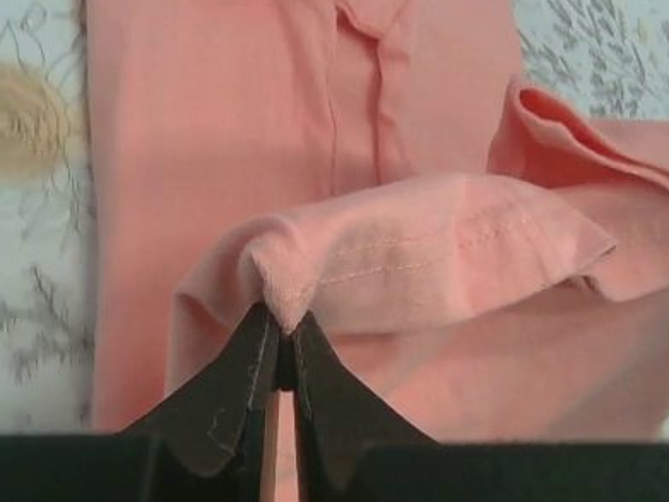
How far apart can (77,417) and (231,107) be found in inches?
4.69

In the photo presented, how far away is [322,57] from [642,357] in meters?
0.164

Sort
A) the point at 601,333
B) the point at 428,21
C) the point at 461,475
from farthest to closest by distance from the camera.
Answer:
the point at 428,21
the point at 601,333
the point at 461,475

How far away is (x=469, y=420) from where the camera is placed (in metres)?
0.225

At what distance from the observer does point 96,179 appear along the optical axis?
217 mm

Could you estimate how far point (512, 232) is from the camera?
0.586ft

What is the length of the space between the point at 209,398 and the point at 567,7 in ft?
1.303

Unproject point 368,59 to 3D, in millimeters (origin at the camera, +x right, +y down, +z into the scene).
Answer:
(14, -82, 288)

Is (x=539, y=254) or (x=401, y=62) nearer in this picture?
(x=539, y=254)

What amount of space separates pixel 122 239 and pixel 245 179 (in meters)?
0.051

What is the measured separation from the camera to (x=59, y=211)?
209 mm

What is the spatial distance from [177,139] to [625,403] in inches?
7.57

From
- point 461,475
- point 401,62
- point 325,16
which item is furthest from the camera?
point 401,62

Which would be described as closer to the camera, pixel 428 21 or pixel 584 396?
pixel 584 396

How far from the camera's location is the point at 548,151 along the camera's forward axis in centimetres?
21.5

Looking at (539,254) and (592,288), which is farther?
(592,288)

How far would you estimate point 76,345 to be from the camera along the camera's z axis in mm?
205

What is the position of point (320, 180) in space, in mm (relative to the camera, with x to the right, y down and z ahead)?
(-6, -27, 258)

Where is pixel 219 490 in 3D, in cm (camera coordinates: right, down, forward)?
(-0.7, 1.5, 4.1)

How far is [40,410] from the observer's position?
19.5 cm

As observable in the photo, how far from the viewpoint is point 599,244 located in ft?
0.633

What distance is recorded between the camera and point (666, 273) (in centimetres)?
22.0

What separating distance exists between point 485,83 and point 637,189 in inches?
5.49
